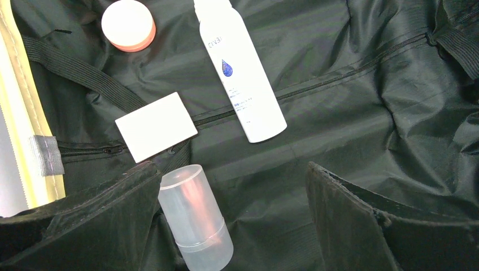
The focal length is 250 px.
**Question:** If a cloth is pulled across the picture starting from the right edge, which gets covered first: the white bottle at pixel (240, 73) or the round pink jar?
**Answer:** The white bottle.

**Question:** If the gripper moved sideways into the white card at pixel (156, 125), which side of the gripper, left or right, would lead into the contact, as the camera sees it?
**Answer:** Left.

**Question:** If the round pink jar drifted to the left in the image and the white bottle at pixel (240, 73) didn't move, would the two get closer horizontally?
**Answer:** No.

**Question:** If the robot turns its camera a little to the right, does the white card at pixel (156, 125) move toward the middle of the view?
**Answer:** No.

